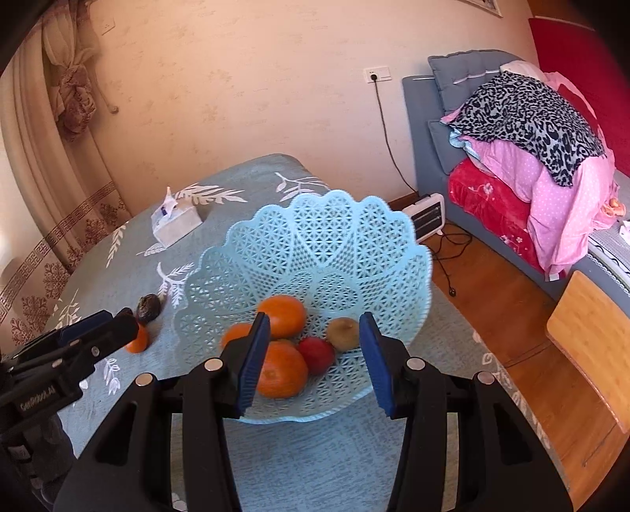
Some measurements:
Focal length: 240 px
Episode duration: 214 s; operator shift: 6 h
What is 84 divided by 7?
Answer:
84 divided by 7 is 12.
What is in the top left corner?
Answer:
A curtain
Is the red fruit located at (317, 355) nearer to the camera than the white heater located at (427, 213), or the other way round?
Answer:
the red fruit
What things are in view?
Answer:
There is a basket of fruit on a cloth-covered table, a tissue box, a curtain, a bed with clothes and bedding, and black gripper jaws.
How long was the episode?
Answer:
The episode lasted 214 s.
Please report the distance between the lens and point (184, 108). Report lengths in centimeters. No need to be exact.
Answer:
88 centimeters
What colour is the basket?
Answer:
Light blue
